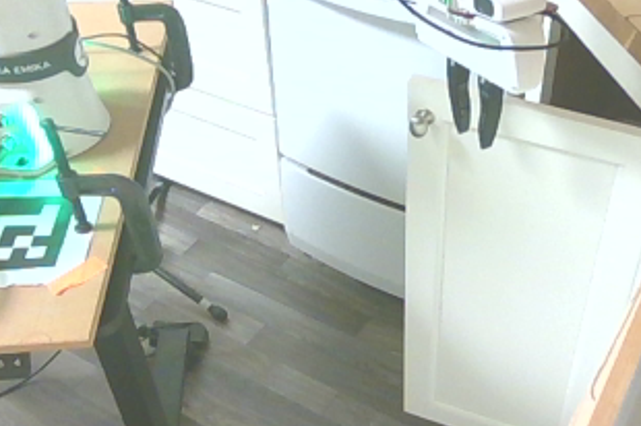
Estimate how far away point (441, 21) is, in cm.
93.7
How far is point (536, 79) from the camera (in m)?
0.857
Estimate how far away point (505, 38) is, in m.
0.831
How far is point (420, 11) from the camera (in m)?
0.967
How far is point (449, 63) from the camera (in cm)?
96.0
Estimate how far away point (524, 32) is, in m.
0.832
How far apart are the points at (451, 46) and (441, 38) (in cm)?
2.1
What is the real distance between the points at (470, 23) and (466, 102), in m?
0.118
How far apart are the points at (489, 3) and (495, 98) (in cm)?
13.3
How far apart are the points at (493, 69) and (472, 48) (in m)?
0.040
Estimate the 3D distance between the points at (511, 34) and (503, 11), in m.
0.025
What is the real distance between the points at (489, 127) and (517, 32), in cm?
15.0
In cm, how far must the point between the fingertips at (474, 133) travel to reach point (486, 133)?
3.3
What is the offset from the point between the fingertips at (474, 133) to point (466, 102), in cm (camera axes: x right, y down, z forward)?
-1.0, -3.7, -0.1
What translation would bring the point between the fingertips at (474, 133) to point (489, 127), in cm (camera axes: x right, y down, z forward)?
1.5, -0.6, -3.5
